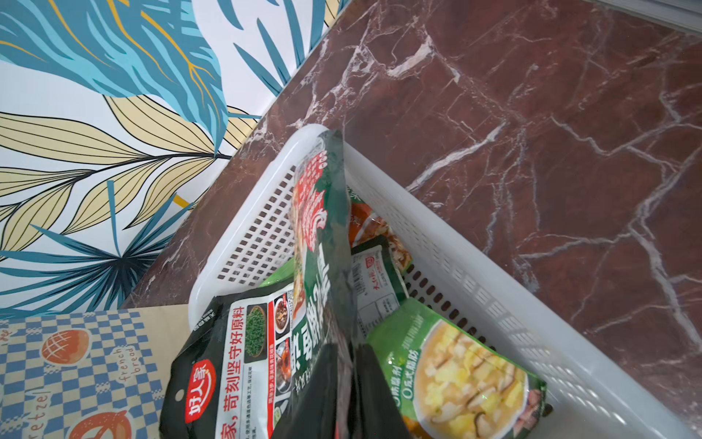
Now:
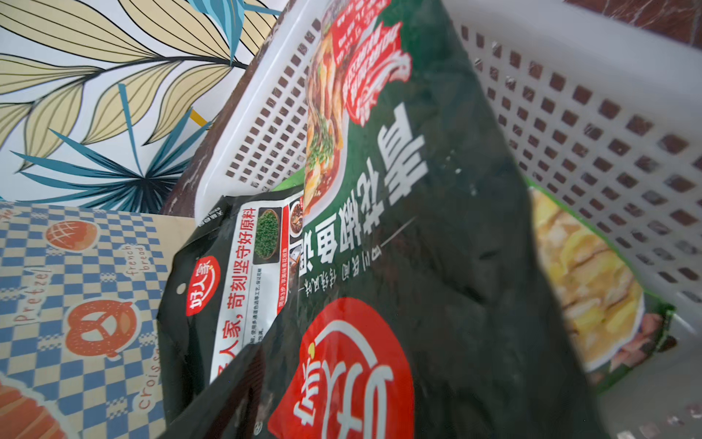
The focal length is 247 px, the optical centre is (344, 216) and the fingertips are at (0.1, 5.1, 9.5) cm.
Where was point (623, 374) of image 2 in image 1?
[525, 435]
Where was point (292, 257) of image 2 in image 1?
[278, 353]
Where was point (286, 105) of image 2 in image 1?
[270, 221]
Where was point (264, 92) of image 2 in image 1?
[252, 215]
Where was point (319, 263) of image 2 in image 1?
[304, 361]
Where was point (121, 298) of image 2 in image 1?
[116, 408]
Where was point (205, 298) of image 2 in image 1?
[203, 404]
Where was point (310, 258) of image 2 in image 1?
[298, 358]
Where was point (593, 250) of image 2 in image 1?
[483, 356]
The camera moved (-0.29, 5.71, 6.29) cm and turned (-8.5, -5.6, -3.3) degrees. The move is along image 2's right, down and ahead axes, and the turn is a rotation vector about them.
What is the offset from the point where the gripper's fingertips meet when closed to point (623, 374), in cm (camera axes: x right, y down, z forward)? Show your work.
In image 1: (525, 435)
Lens distortion: small
Without the rotation = (525, 435) rotated by (8.5, 5.6, 3.3) degrees = (529, 399)
Parallax in x = 529 - 623 = -94 px
Pixels from centre = 529 - 344 = 185 px
Depth = (focal length × move right - pixels from centre × move ahead) / parallax = (247 × (-0.29) - 185 × 6.29) / (-94) = (-71.63 - 1163.65) / (-94) = -1235.28 / (-94) = 13.1 cm
Right of the camera ≈ 14.8 cm
Down from the camera ≈ 7.9 cm
From the fingertips = (right, down, depth) - fingertips = (14.8, 7.9, 13.1) - (0.1, 5.1, 9.5) = (14.7, 2.8, 3.6) cm
Would the fingertips close on that exact spot? no
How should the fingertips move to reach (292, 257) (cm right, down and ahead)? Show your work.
In image 1: (278, 353)
Lens distortion: small, but non-square pixels can throw off triangulation
Depth by eye ≈ 22.0 cm
Right of the camera ≈ -4.7 cm
Down from the camera ≈ 3.4 cm
From the fingertips = (right, down, depth) - fingertips = (-4.7, 3.4, 22.0) - (0.1, 5.1, 9.5) = (-4.8, -1.7, 12.5) cm
Would the fingertips close on that exact spot? no
